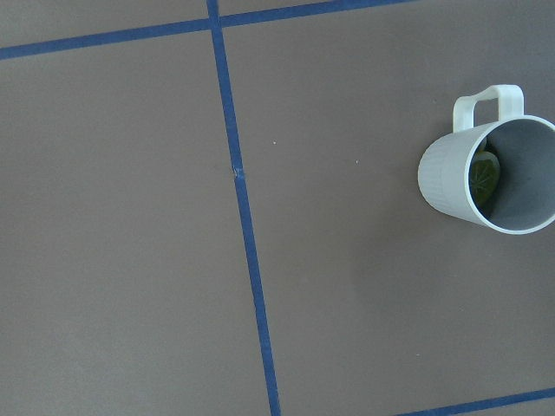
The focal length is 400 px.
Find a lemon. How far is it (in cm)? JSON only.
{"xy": [484, 172], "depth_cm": 36.1}
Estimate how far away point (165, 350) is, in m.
0.383
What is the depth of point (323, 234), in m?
0.379
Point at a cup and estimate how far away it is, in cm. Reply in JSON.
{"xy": [521, 208], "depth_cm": 33.0}
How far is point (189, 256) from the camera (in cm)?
37.6
